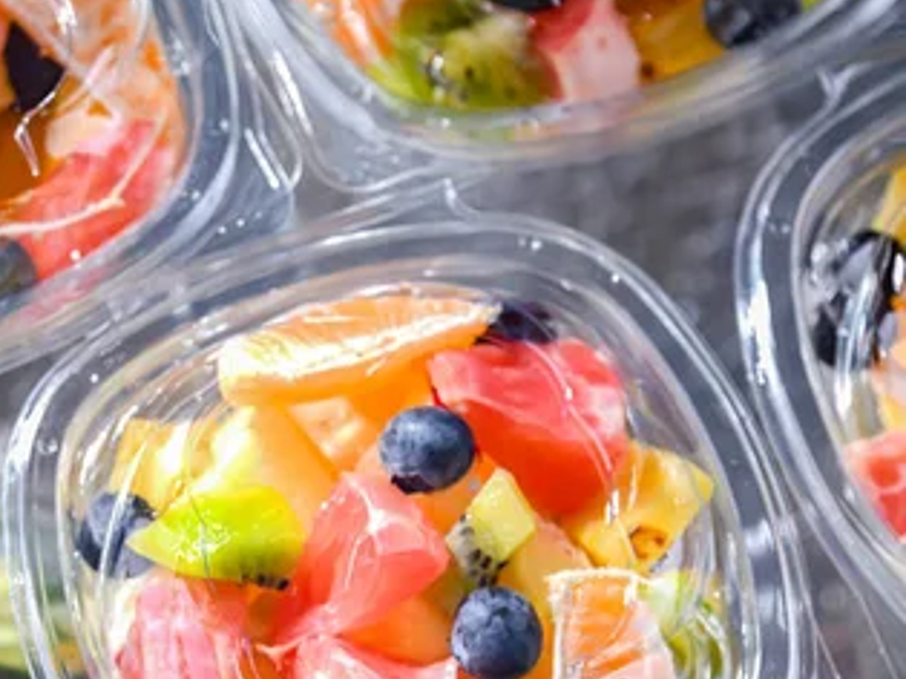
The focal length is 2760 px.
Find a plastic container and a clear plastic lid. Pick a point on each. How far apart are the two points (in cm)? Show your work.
Plastic container: at (720, 542), depth ≈ 44.1 cm
Clear plastic lid: at (401, 602), depth ≈ 41.3 cm
Offset in the image plane ≈ 5.3 cm
Depth offset = 44.1 - 41.3 = 2.8 cm
Total distance = sqrt(offset in the image plane^2 + depth offset^2) = sqrt(5.3^2 + 2.8^2) = 6.0 cm
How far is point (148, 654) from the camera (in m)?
0.432
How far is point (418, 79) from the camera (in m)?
0.494
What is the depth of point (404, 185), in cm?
48.8
